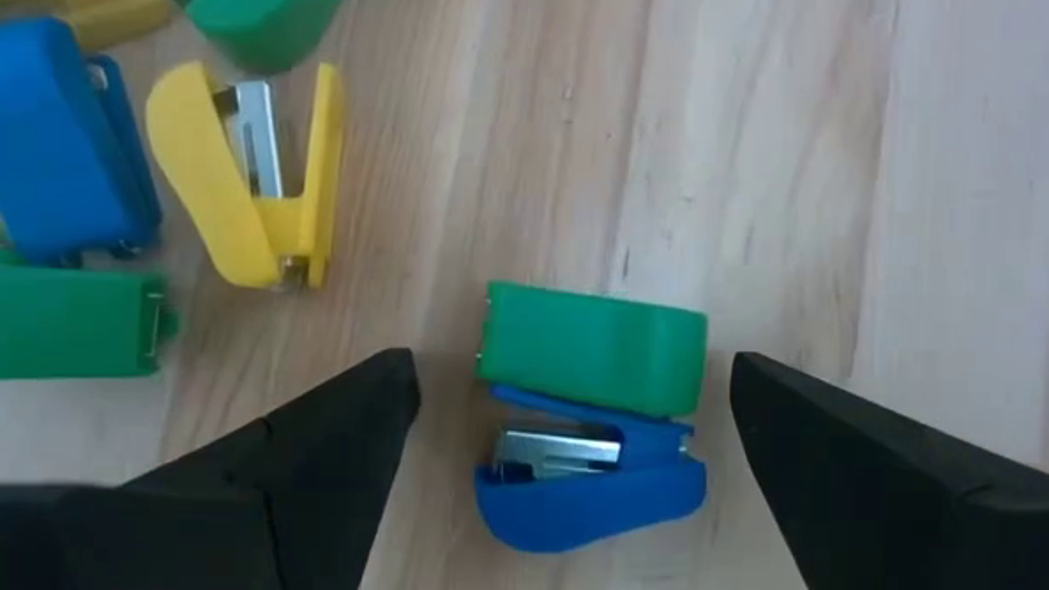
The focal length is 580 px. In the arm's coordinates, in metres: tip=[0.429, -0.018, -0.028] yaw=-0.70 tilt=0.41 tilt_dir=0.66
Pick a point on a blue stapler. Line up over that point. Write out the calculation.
Blue stapler: at (45, 128)
Going straight down, the gripper lands at: (575, 372)
Offset right in the image ≈ -0.074 m
Offset up in the image ≈ 0.035 m
Image right, in the arm's axes = (cos(yaw), sin(yaw)) = (cos(-0.70), sin(-0.70)) = (0.765, -0.644)
Image up, in the arm's axes = (-sin(yaw), cos(yaw)) = (0.644, 0.765)
Move = offset right × image right + offset up × image up = -0.074 × (0.765, -0.644) + 0.035 × (0.644, 0.765) = (-0.034, 0.074) m
Target = tip + move = (0.429, -0.018) + (-0.034, 0.074) = (0.395, 0.056) m
Length of the move = √((-0.034)² + 0.074²) = 0.081 m
Already lined up (within 0.02 m)? 0.081 ≥ 0.02, so no
